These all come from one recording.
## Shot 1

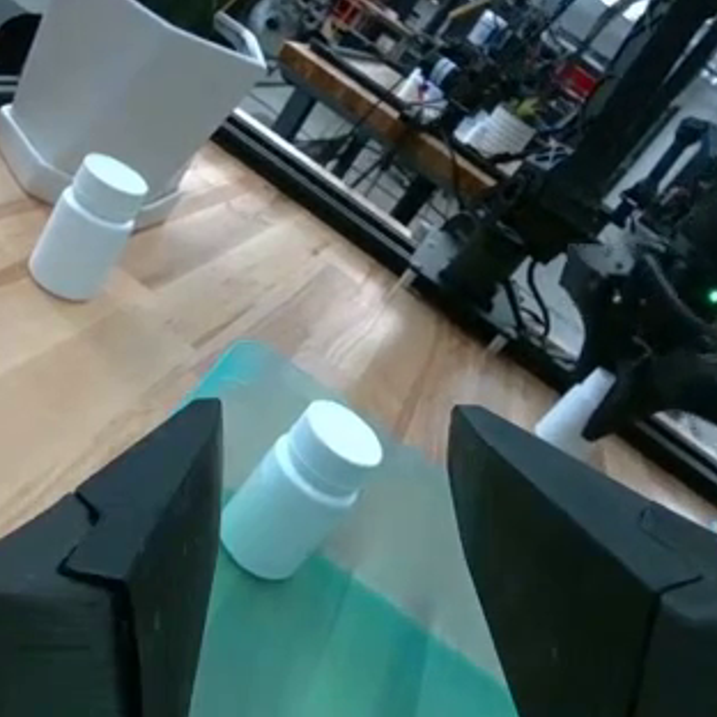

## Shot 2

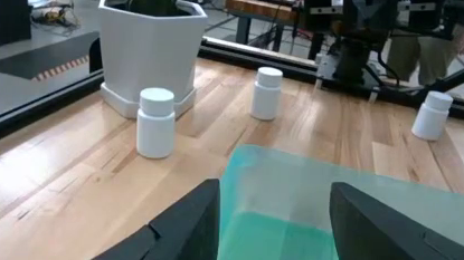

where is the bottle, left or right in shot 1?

Left.

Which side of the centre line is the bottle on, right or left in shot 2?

Left.

